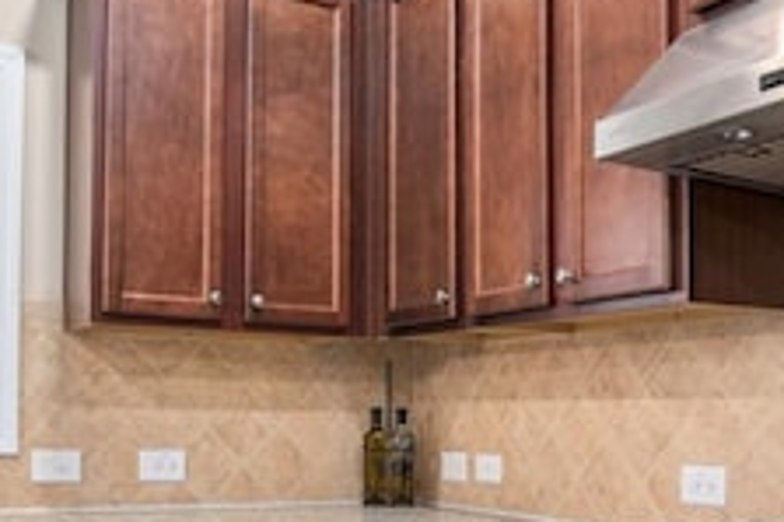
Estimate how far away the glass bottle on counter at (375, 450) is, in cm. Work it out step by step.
Edges: (376, 405), (374, 506)
Physical size: about 31.0 cm
Apparent size = sqrt((376 - 374)^2 + (506 - 405)^2) = 101 px
Focal length: about 1130 px
Distance from the camera = focal length * physical size / apparent size = 1130 * 31.0 / 101 = 346.8 cm
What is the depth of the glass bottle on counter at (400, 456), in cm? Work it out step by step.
Edges: (401, 406), (400, 506)
Physical size: about 30.8 cm
Apparent size = sqrt((401 - 400)^2 + (506 - 406)^2) = 100 px
Distance from the camera = focal length * physical size / apparent size = 1130 * 30.8 / 100 = 348.0 cm
